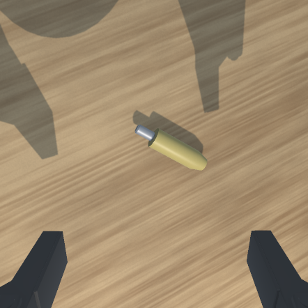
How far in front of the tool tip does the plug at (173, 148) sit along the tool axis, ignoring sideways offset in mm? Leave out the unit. 51
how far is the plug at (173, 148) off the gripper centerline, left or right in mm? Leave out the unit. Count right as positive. 9
